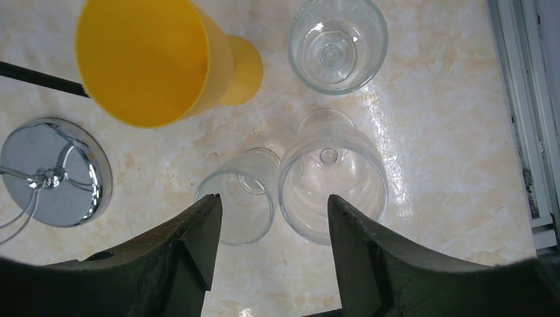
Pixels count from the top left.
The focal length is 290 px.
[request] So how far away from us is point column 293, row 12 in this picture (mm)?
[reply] About 296 millimetres.
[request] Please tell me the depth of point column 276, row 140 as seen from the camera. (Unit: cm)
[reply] About 33.1 centimetres.
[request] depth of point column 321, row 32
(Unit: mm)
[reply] About 296 millimetres.
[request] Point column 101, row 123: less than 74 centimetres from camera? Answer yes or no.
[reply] Yes.
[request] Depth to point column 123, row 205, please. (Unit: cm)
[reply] About 38.0 centimetres.
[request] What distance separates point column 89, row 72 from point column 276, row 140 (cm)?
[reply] About 19.7 centimetres.
